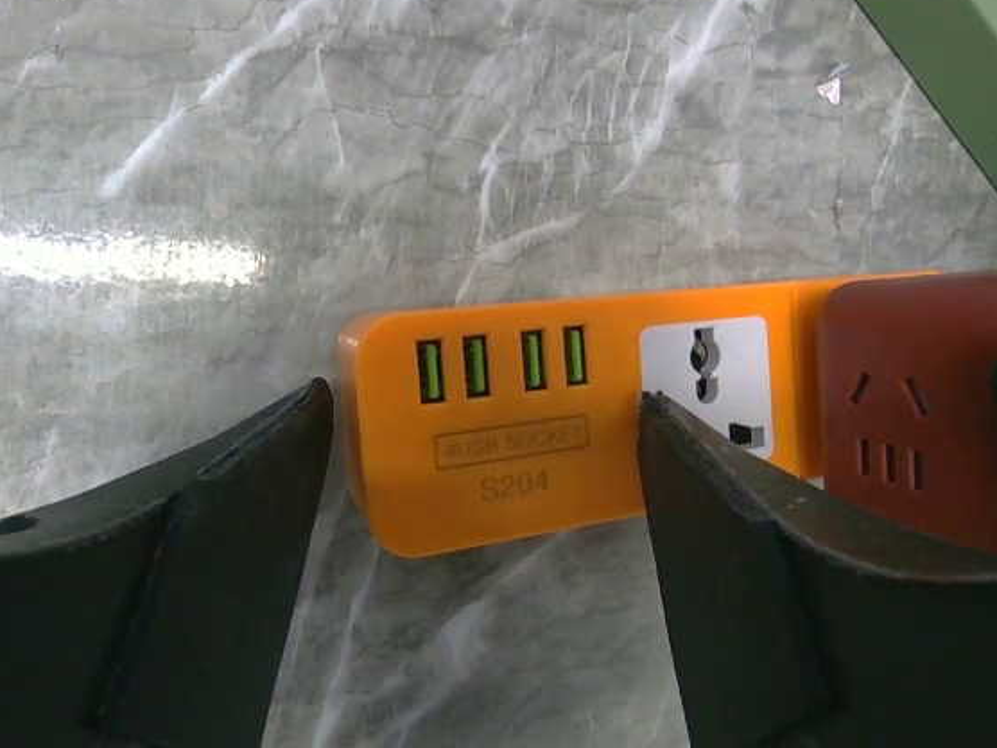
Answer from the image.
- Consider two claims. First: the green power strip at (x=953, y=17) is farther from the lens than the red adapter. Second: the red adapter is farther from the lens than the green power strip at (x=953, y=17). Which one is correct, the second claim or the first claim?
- The first claim.
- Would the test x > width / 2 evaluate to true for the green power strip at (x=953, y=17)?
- Yes.
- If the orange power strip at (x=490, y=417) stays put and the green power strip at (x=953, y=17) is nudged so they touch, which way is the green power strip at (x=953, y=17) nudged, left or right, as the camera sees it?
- Left.
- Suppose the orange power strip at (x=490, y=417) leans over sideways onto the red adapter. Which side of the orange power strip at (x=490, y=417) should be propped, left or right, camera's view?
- Right.
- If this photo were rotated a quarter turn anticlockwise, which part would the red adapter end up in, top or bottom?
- Top.
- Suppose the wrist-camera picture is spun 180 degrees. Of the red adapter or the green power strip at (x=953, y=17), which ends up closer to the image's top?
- The red adapter.
